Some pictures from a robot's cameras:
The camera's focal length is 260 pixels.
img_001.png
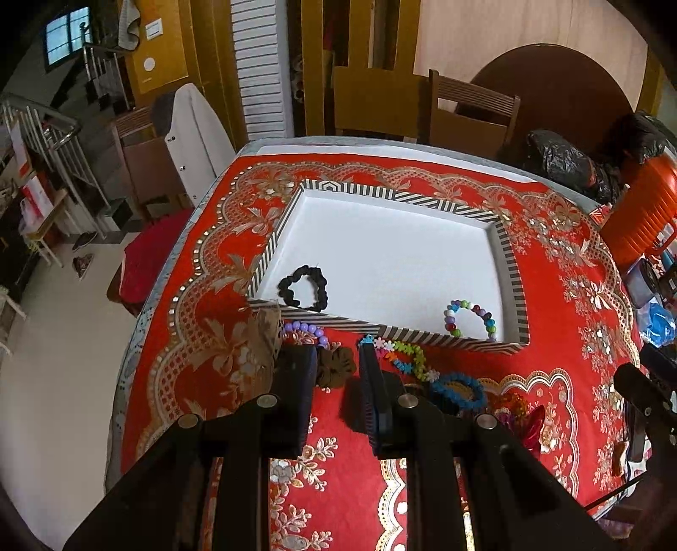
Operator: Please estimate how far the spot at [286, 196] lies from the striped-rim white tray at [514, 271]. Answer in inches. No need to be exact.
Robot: 15 inches.
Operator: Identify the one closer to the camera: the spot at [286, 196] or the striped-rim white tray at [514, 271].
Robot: The striped-rim white tray at [514, 271].
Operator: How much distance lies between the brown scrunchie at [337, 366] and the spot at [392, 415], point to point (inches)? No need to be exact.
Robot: 7 inches.
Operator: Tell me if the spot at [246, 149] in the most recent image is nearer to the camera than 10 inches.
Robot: No.
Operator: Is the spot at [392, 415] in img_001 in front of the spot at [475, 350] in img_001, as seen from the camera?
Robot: Yes.
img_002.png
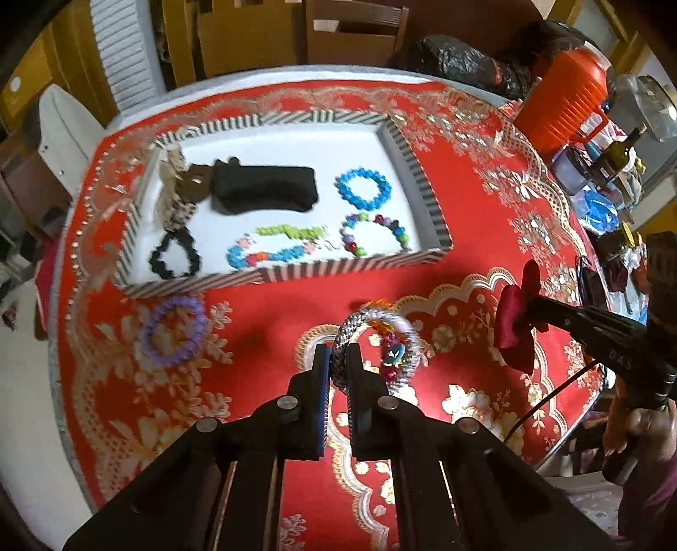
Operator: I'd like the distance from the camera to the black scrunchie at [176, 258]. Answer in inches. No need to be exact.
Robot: 9 inches.
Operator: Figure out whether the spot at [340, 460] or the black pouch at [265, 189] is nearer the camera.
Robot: The spot at [340, 460].
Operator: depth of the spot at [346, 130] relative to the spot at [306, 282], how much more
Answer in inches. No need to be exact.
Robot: 3 inches.
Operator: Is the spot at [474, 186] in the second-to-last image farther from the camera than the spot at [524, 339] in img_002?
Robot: Yes.
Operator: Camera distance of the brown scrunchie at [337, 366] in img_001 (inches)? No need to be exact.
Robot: 10 inches.
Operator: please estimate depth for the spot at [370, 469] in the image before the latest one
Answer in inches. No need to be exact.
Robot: 8 inches.
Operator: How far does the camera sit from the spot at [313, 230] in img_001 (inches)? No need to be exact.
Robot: 15 inches.
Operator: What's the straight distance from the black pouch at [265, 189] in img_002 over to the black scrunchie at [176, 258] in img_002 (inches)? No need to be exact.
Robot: 5 inches.
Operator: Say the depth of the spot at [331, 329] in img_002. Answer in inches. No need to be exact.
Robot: 9 inches.
